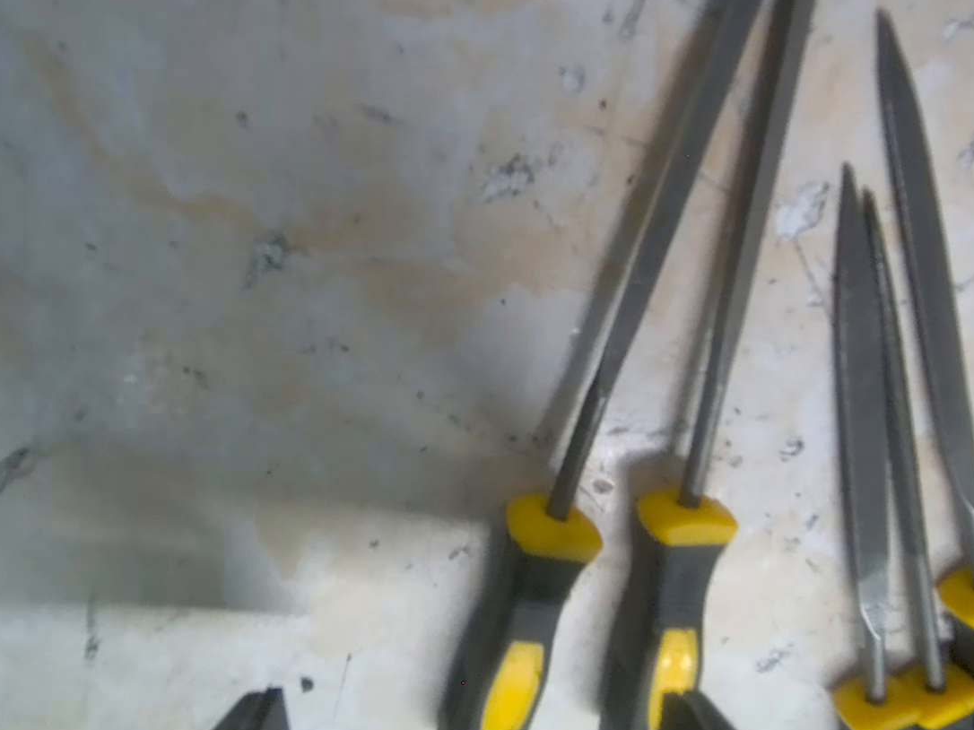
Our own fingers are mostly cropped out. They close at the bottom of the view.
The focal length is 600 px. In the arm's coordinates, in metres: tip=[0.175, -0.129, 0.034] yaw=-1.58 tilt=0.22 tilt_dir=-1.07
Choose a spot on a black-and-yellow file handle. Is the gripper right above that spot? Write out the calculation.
Black-and-yellow file handle: at (496, 685)
Spot straight below the gripper: (471, 639)
Gap right in the image ~ 0.004 m
Gap up in the image ~ -0.007 m
Image right, in the arm's axes = (cos(yaw), sin(yaw)) = (cos(-1.58), sin(-1.58)) = (-0.009, -1.000)
Image up, in the arm's axes = (-sin(yaw), cos(yaw)) = (1.000, -0.009)
Move = gap right * image right + gap up * image up = 0.004 * (-0.009, -1.000) + (-0.007) * (1.000, -0.009) = (-0.007, -0.004) m
New position = tip + move = (0.175, -0.129) + (-0.007, -0.004) = (0.168, -0.133) m
Distance to move = sqrt((-0.007)**2 + (-0.004)**2) = 0.008 m
Lined up (within 0.02 m)? 0.008 < 0.02, so yes
